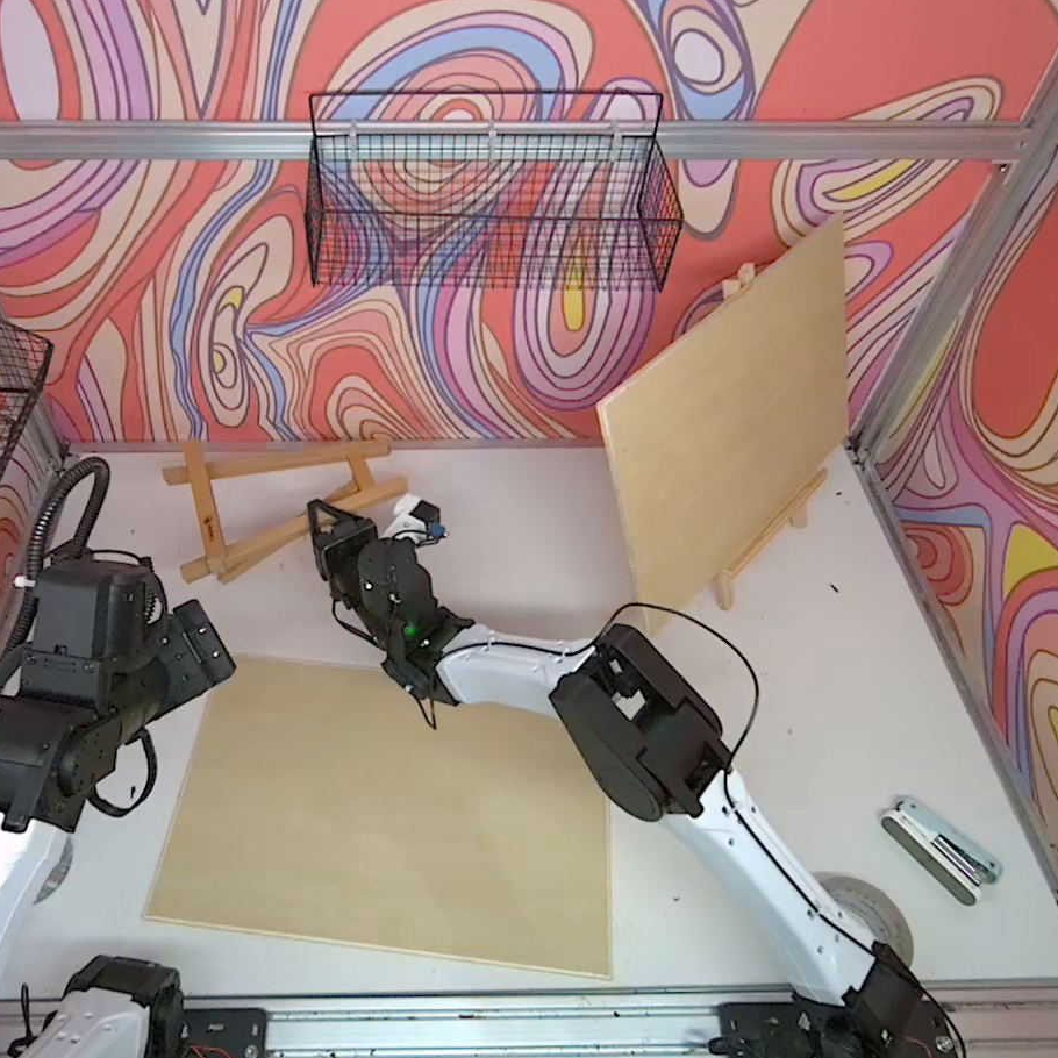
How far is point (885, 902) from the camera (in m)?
0.792
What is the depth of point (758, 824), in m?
0.655
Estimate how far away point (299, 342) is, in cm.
113.6
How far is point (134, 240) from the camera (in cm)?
102.0
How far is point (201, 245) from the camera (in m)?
1.032
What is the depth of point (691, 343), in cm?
82.9
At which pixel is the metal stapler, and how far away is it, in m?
(942, 848), 0.841 m
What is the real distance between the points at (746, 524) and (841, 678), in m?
0.206
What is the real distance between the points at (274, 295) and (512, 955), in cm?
80.2
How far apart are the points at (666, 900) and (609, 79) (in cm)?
83.7
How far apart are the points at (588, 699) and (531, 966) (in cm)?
31.4
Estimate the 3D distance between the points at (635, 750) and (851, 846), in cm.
40.0
